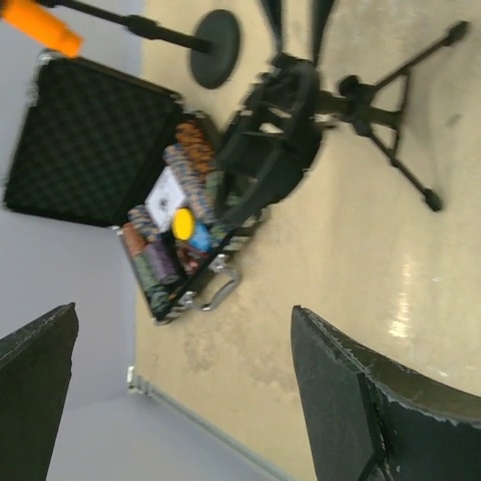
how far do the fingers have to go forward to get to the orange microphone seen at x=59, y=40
386 mm.

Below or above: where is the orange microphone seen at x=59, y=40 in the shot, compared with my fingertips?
Above.

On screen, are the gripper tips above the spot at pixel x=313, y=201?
No.

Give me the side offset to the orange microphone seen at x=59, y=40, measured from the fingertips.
Left by 147 mm.

